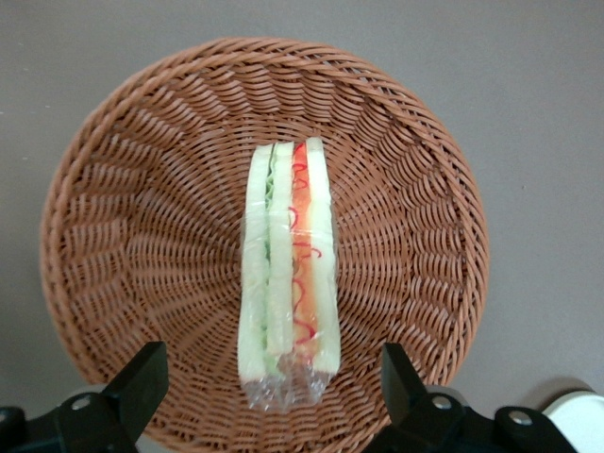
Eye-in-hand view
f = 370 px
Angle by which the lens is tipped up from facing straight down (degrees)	8
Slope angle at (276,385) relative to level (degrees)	20
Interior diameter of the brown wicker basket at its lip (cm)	26.4
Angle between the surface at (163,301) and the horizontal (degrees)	4
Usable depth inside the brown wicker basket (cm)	4.6
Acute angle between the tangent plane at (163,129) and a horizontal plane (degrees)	62
